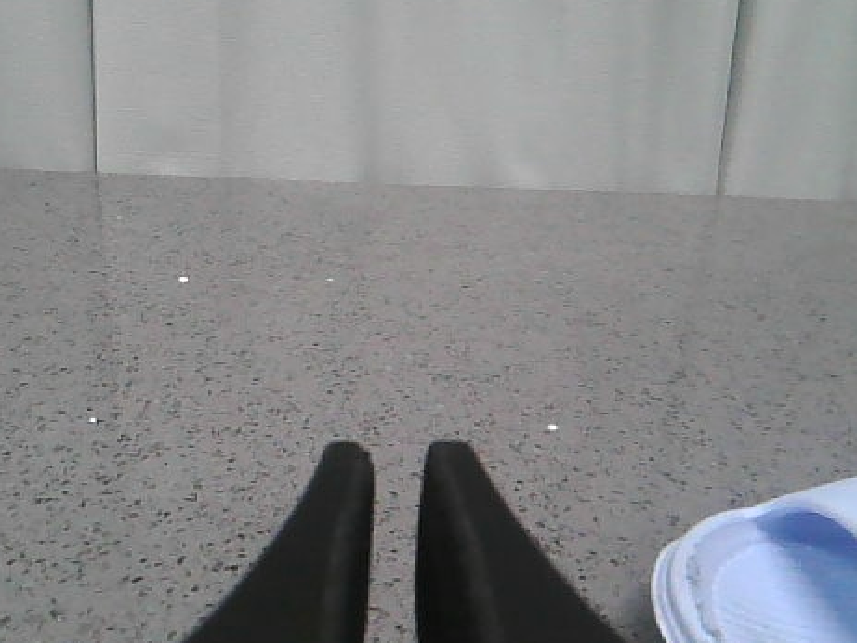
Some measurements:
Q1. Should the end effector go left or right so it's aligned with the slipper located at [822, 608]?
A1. right

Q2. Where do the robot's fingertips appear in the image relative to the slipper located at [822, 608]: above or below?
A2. above

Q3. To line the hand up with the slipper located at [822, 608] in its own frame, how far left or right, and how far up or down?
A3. right: 106 mm, then down: 93 mm

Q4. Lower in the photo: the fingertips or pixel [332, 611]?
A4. pixel [332, 611]

